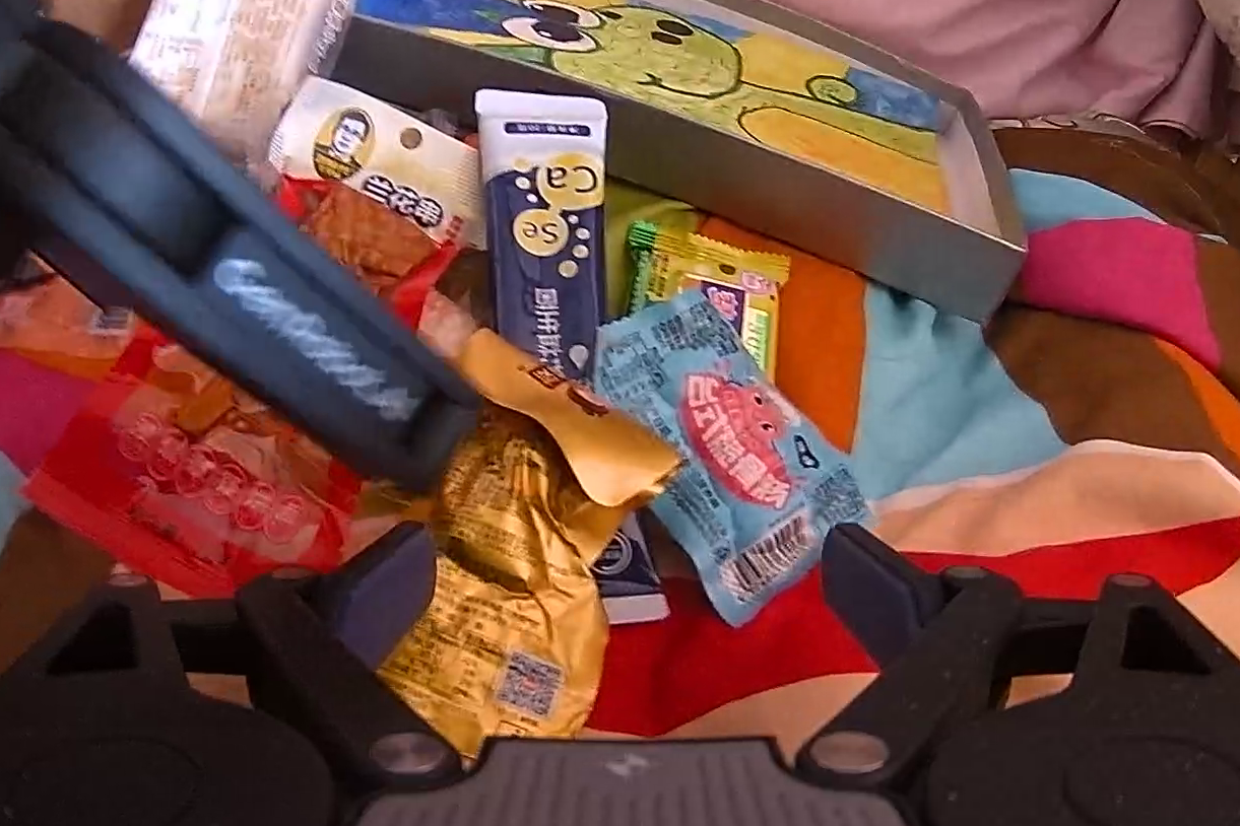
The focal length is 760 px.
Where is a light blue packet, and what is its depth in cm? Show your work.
Location: (755, 501)
Opposite edges: (637, 312), (805, 572)
Span in pixels = sqrt((805 - 637)^2 + (572 - 312)^2) = 310 px
True span ≈ 8.7 cm
Depth = focal length * true span / span in pixels = 760 * 8.7 / 310 = 21.3 cm
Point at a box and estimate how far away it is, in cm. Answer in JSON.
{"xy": [783, 104], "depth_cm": 39.4}
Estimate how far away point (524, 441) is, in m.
0.177
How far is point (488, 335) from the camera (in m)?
0.198
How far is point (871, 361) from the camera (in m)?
0.243
